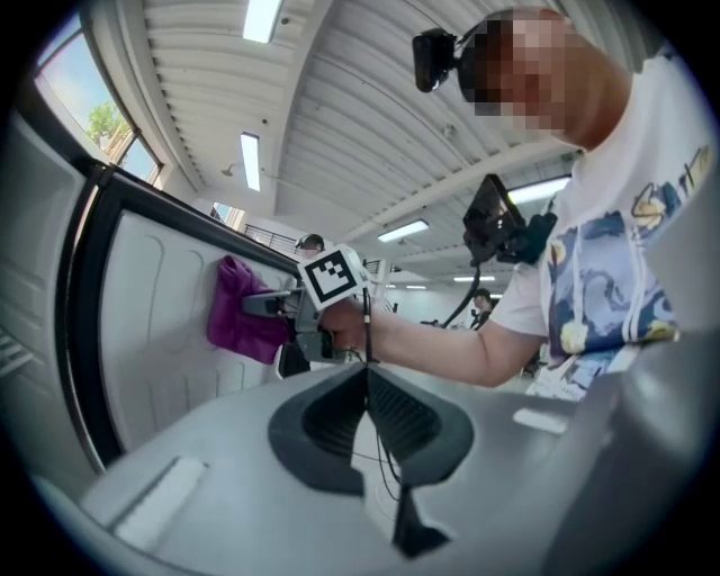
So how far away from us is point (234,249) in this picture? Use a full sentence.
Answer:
Point (234,249) is at a depth of 0.213 meters.
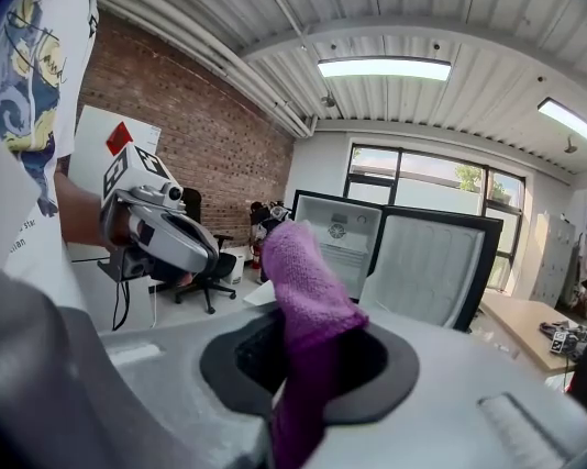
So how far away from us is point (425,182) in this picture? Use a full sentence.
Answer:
Point (425,182) is at a depth of 2.220 meters.
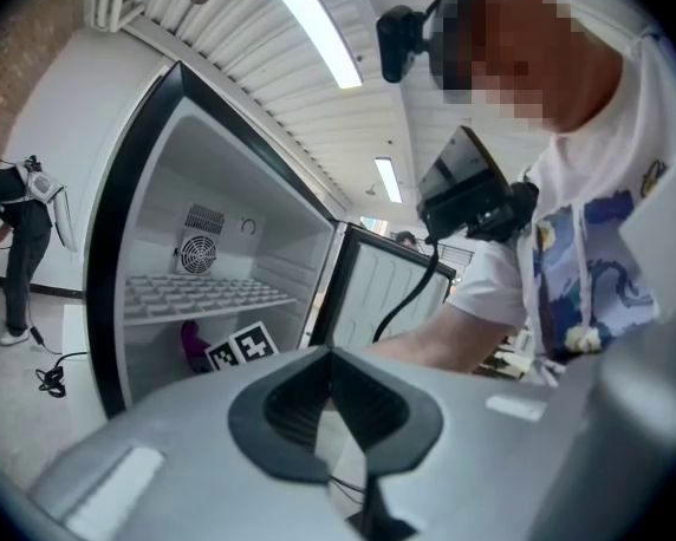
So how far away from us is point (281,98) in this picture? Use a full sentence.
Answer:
Point (281,98) is at a depth of 1.502 meters.
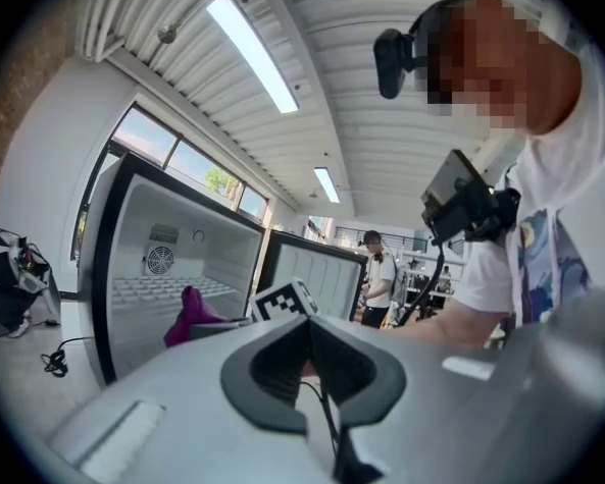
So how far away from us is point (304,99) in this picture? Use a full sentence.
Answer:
Point (304,99) is at a depth of 1.300 meters.
